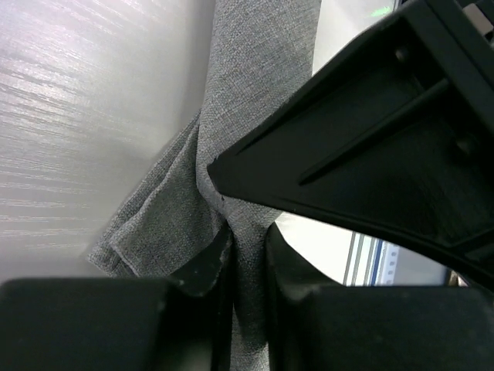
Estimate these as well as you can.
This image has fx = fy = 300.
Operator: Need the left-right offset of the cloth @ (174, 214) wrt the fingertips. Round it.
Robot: Around 3 cm to the left.
